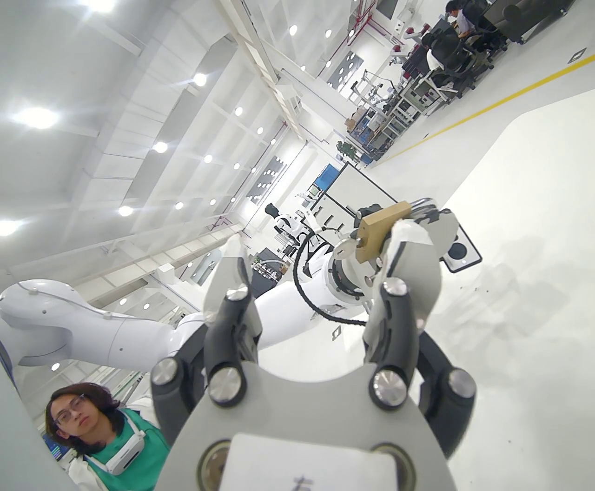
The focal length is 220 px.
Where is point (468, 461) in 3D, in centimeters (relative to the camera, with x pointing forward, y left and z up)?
(17.6, -15.2, -20.6)

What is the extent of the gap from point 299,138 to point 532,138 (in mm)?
5782

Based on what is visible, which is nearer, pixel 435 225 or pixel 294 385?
pixel 294 385

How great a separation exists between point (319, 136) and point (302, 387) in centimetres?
595.7

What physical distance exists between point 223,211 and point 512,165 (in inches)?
239.17

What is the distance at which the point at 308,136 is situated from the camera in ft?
18.180

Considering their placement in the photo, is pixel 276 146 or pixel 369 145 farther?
pixel 276 146

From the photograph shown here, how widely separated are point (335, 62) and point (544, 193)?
6452mm

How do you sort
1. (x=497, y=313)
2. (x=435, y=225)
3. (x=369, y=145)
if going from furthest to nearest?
(x=369, y=145) → (x=497, y=313) → (x=435, y=225)

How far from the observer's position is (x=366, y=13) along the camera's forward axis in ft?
16.086

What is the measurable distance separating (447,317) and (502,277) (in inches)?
3.35

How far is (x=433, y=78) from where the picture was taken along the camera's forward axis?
3.167 m

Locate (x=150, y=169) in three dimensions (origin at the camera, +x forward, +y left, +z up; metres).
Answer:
(3.540, 2.452, 1.047)

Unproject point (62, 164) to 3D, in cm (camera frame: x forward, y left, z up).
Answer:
(238.0, 279.1, 80.1)

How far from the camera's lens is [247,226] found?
5.877 m

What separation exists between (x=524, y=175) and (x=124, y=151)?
3969mm

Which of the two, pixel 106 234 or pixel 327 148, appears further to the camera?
pixel 327 148

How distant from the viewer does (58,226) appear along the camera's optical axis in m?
2.702

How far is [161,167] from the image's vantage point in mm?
3641

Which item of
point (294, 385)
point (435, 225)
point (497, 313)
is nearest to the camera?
point (294, 385)

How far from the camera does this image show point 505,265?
0.890 ft

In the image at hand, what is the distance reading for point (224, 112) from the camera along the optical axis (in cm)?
407.1

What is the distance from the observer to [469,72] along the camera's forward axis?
9.281 feet
